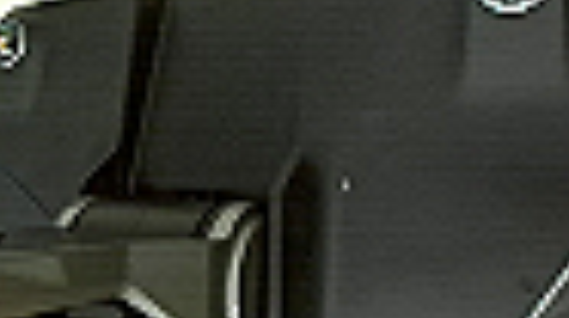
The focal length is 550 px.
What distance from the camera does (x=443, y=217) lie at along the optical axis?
42.3 centimetres

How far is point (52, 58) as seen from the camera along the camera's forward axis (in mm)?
615

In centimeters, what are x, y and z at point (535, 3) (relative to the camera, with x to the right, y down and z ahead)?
(18.6, -11.7, 42.2)

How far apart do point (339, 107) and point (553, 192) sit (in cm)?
17.1

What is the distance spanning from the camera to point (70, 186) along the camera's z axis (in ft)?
1.866

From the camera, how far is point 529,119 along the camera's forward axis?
41.6cm

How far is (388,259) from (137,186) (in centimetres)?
27.6

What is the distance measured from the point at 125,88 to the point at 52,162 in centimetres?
11.7

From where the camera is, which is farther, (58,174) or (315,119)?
(58,174)

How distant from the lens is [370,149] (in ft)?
1.470

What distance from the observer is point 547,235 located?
400mm

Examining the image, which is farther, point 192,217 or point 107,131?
point 107,131

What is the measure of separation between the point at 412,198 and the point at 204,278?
0.171m

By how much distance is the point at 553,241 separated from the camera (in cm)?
39.8

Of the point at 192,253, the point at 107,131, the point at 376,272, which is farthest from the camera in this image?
the point at 107,131

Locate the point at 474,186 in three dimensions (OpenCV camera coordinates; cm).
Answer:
(14.1, 2.1, 42.1)

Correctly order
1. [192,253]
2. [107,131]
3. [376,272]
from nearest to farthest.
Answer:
1. [192,253]
2. [376,272]
3. [107,131]

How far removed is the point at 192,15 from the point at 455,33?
290mm

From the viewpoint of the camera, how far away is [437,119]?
1.435 ft

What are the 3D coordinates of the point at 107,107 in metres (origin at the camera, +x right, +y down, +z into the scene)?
(-0.185, -0.054, 0.569)

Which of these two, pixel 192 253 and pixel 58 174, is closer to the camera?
pixel 192 253

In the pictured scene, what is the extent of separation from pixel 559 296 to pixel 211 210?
0.836 feet

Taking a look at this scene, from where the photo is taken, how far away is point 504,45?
428 millimetres
